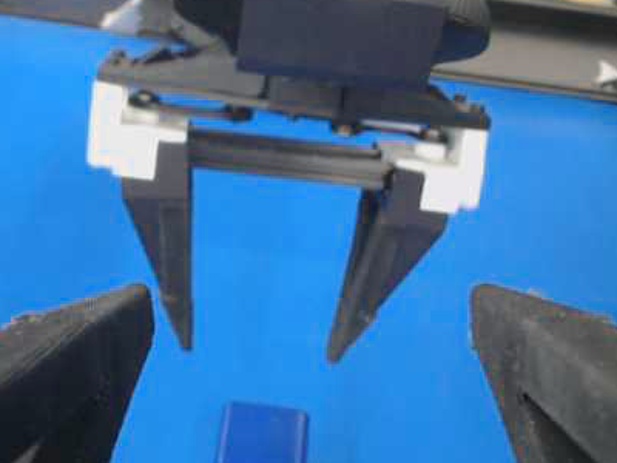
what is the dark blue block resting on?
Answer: on the bright blue surface
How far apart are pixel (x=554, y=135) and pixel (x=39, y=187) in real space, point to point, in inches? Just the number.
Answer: 14.7
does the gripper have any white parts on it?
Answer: yes, there are white pieces on both sides of the gripper.
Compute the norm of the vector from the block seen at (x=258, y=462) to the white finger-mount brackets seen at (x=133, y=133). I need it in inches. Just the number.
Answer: 7.0
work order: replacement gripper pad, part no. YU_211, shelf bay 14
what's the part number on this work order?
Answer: the part number is YU_211.
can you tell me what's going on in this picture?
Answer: a black and white robot gripper with two tapered fingers is over a bright blue surface, with a dark blue block near the bottom and dark shapes at both lower corners.
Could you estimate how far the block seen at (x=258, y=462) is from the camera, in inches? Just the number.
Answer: 17.0
